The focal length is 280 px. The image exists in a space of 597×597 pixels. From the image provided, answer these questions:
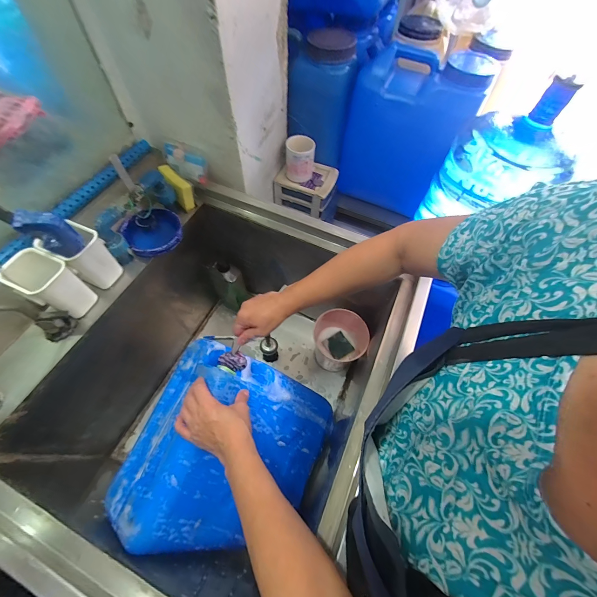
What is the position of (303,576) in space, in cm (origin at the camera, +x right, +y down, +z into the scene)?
(0.5, 26.2, 26.5)

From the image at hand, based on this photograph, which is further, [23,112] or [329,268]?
[329,268]

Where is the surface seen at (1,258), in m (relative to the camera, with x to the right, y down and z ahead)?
(-0.519, -0.070, 0.491)

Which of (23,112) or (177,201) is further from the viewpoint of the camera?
(177,201)

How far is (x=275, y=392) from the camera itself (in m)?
0.56

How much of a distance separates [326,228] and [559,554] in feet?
1.89

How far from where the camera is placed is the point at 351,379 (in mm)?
876

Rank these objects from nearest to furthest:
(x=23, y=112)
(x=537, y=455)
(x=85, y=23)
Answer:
1. (x=537, y=455)
2. (x=23, y=112)
3. (x=85, y=23)

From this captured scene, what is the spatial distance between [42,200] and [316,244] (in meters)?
0.54

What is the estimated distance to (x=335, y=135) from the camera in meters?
0.86

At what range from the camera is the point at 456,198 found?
845 millimetres

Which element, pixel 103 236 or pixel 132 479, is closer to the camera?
pixel 132 479

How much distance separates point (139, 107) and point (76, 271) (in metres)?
0.38

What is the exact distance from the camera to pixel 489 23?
0.70 metres

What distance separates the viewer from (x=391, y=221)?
3.496ft

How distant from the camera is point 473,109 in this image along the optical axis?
28.79 inches

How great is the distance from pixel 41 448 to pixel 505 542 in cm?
73.6

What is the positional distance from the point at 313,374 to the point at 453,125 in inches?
32.01

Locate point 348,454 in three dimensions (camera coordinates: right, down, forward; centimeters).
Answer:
(8.0, 24.8, 44.8)

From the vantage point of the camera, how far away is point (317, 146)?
897 millimetres

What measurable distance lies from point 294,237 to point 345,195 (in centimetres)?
48.0

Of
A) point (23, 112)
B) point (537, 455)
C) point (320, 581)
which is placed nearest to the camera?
point (537, 455)

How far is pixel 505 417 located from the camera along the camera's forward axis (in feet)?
0.62
